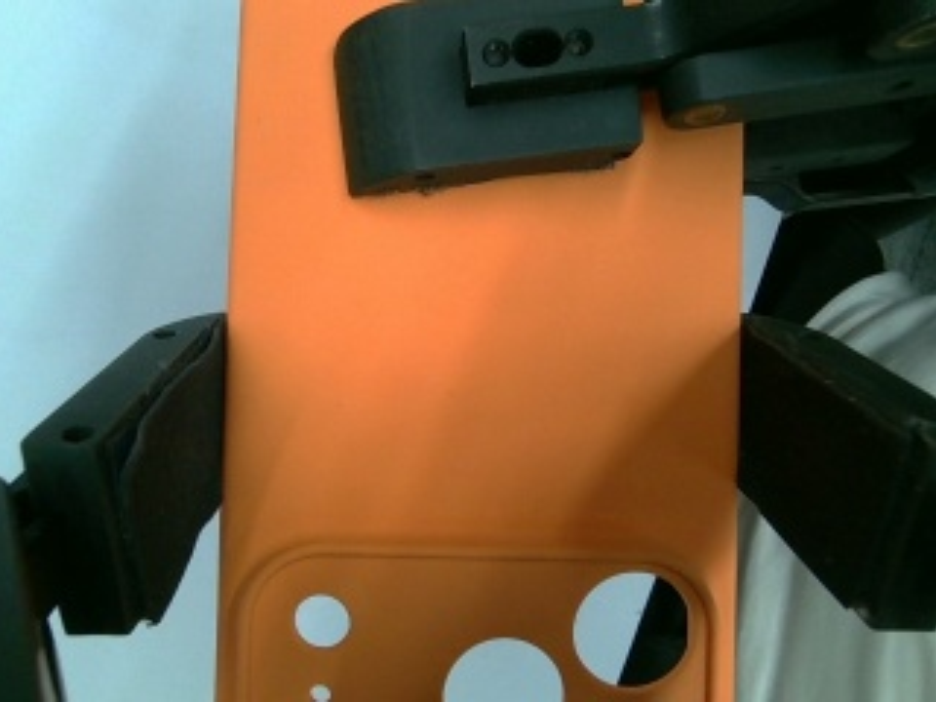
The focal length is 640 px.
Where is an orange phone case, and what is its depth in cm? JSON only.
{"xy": [484, 355], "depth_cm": 8.5}
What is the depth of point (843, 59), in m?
0.070
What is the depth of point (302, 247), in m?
0.085
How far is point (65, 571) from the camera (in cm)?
6.6
